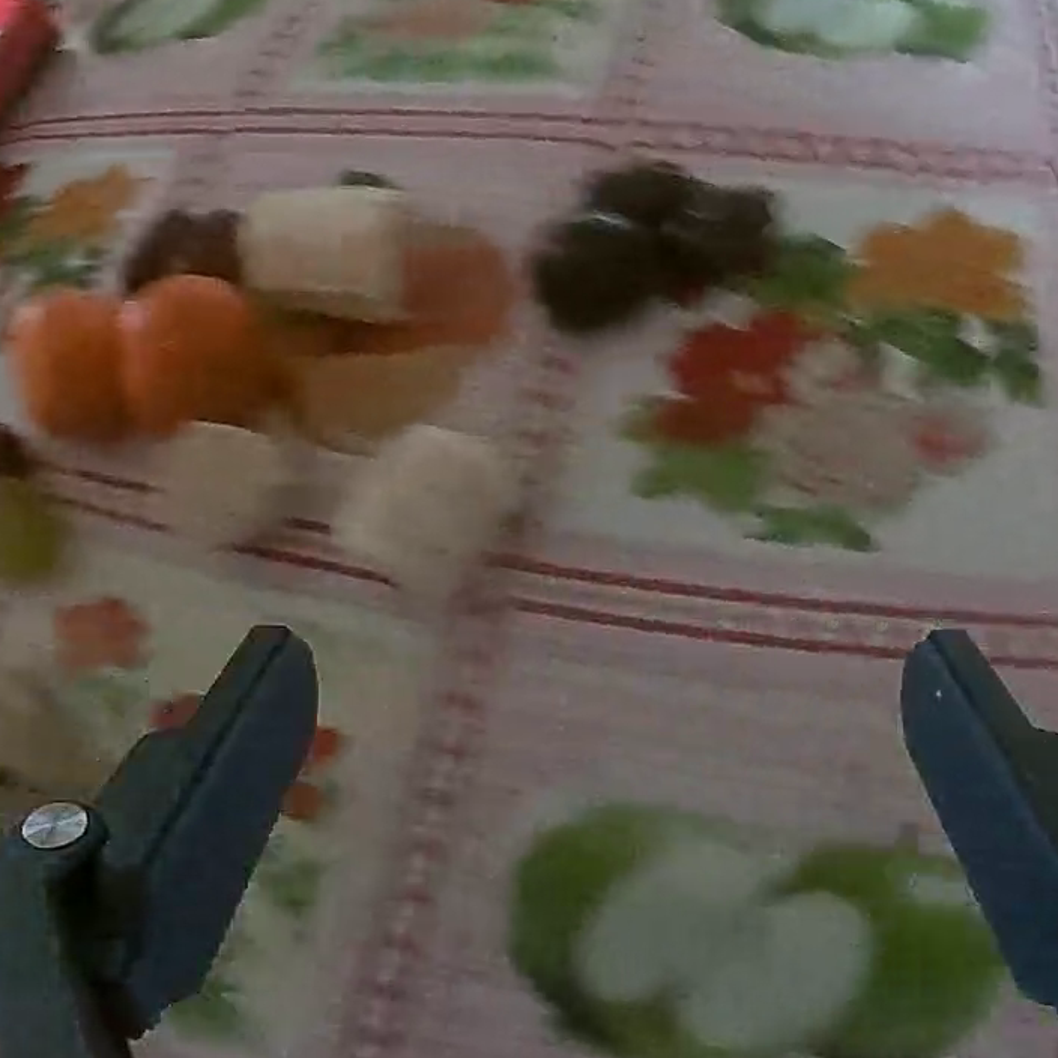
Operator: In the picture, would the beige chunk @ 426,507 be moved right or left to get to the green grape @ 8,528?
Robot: left
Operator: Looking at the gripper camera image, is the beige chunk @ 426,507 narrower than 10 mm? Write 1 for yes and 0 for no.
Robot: 0
